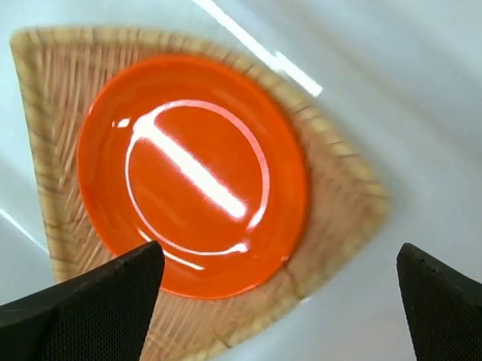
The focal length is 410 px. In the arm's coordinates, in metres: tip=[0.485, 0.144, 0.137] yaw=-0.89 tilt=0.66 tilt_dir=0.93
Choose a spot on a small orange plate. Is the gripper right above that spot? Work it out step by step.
Small orange plate: at (190, 160)
Spot straight below the gripper: (314, 197)
Offset right in the picture ≈ -0.077 m
Offset up in the picture ≈ 0.018 m
Picture right, in the arm's axes = (cos(yaw), sin(yaw)) = (cos(-0.89), sin(-0.89)) = (0.629, -0.777)
Picture up, in the arm's axes = (-sin(yaw), cos(yaw)) = (0.777, 0.629)
Move = offset right · picture right + offset up · picture up = -0.077 · (0.629, -0.777) + 0.018 · (0.777, 0.629) = (-0.034, 0.071) m
New position = tip + move = (0.485, 0.144) + (-0.034, 0.071) = (0.451, 0.215) m
Length of the move = √((-0.034)² + 0.071²) = 0.079 m
Lined up (within 0.02 m)? 0.079 ≥ 0.02, so no
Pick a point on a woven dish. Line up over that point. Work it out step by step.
Woven dish: at (65, 65)
Spot straight below the gripper: (314, 197)
Offset right in the picture ≈ -0.141 m
Offset up in the picture ≈ 0.073 m
Picture right, in the arm's axes = (cos(yaw), sin(yaw)) = (cos(-0.89), sin(-0.89)) = (0.629, -0.777)
Picture up, in the arm's axes = (-sin(yaw), cos(yaw)) = (0.777, 0.629)
Move = offset right · picture right + offset up · picture up = -0.141 · (0.629, -0.777) + 0.073 · (0.777, 0.629) = (-0.032, 0.155) m
New position = tip + move = (0.485, 0.144) + (-0.032, 0.155) = (0.453, 0.299) m
Length of the move = √((-0.032)² + 0.155²) = 0.158 m
Lined up before moving (within 0.02 m)? 0.158 ≥ 0.02, so no
